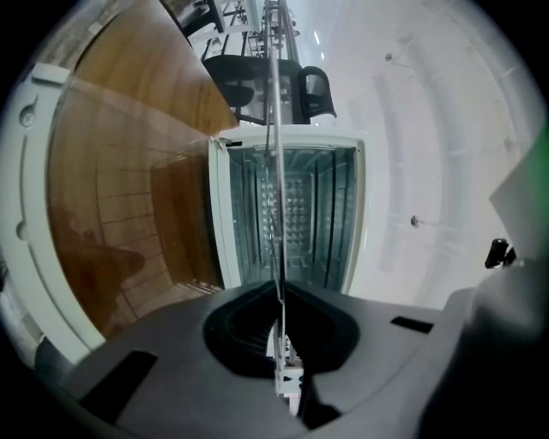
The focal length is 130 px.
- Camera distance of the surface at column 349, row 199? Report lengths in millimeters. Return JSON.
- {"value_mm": 212}
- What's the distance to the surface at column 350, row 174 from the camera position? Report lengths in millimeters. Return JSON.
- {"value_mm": 204}
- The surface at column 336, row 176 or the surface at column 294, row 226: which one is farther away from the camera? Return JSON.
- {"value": "surface at column 294, row 226"}
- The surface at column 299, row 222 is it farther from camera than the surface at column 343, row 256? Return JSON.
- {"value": true}
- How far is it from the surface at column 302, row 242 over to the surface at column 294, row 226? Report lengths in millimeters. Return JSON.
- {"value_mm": 61}
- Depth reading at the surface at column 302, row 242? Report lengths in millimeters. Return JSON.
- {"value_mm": 438}
